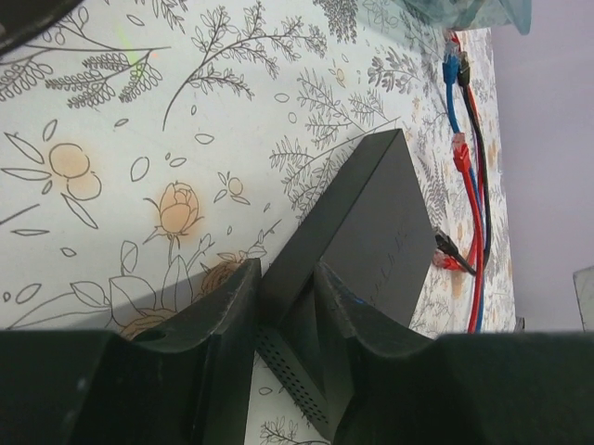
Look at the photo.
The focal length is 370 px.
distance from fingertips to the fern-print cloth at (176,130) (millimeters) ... 68
